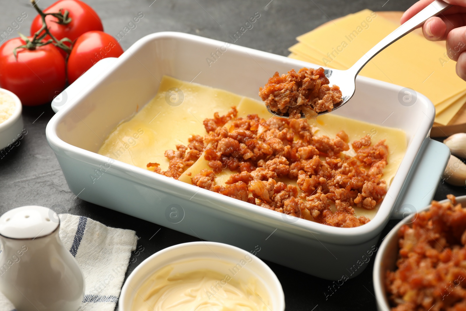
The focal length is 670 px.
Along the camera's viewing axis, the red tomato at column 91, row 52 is 648 millimetres out.
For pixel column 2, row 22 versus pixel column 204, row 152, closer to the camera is pixel column 204, row 152.
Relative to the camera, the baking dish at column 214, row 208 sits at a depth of 475 millimetres.
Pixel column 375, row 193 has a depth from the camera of 523 millimetres.
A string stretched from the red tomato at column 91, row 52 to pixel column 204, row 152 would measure 172 millimetres.
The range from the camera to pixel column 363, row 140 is 577 millimetres.
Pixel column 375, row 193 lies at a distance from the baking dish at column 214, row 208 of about 134 millimetres.
